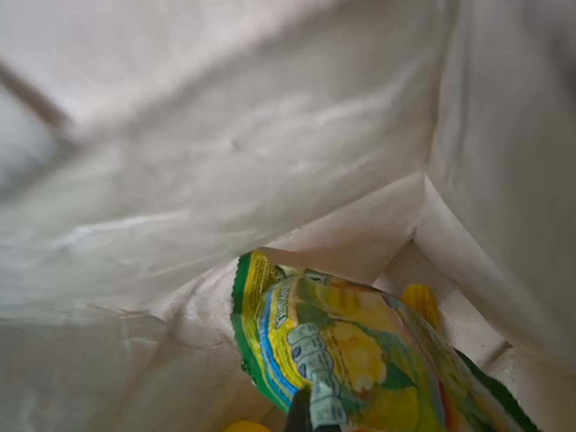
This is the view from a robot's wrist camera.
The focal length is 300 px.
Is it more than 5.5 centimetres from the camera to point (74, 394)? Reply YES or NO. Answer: YES
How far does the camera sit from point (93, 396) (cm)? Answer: Looks like 14.4 centimetres.
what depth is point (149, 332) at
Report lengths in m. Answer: About 0.167 metres.
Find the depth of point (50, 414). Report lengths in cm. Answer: It's roughly 13.0 centimetres from the lens.
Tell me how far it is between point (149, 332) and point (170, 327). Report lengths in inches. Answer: That's roughly 0.5 inches.
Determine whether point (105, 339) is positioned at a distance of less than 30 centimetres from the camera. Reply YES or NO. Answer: YES
